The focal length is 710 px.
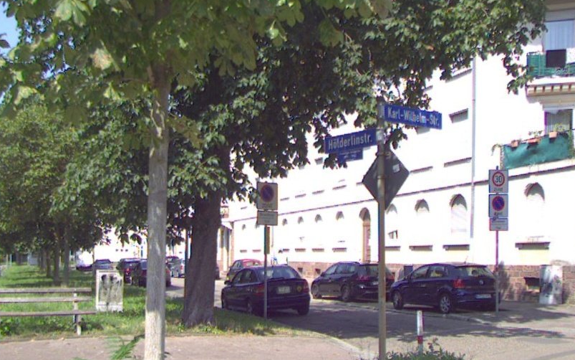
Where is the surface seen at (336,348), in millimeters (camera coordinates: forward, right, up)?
(12001, 808, -2749)

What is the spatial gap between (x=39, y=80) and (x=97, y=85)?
1.41 ft

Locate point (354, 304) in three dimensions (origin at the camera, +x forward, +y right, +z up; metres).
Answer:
(23.64, 2.14, -3.95)

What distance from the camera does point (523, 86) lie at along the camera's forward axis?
25.9m

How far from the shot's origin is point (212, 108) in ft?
41.0

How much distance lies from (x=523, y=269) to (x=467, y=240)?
10.4 ft

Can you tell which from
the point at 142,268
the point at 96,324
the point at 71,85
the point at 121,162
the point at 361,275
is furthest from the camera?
the point at 142,268

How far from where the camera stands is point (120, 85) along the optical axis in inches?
195

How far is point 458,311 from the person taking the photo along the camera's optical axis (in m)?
19.3

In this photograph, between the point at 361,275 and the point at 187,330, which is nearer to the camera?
the point at 187,330

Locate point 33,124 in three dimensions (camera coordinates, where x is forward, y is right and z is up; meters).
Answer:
(21.17, -7.77, 1.66)

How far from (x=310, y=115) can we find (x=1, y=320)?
256 inches

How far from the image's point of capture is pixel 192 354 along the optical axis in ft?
33.7

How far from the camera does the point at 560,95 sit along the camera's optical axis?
1014 inches

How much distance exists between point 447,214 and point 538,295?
18.4 feet

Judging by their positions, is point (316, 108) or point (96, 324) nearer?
point (96, 324)

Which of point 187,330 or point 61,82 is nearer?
point 61,82

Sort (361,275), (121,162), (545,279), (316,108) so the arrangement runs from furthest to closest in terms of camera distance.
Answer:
(361,275)
(545,279)
(316,108)
(121,162)

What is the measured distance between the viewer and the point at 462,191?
2737 centimetres

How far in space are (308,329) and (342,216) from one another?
22610 millimetres

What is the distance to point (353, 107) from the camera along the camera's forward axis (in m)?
13.3

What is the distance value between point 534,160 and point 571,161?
5.38ft

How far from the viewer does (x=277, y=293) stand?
744 inches
